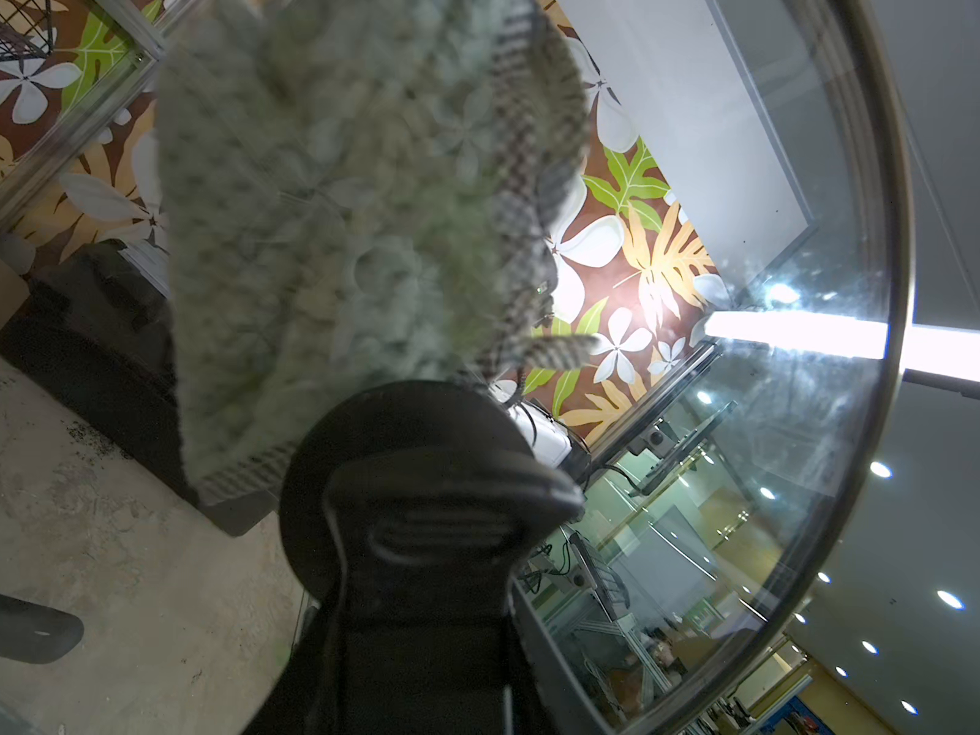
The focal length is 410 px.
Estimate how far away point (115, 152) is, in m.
0.68
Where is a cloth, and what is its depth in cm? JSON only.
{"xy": [373, 133], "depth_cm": 8.4}
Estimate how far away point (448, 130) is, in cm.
8.5
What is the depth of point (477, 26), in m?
0.09
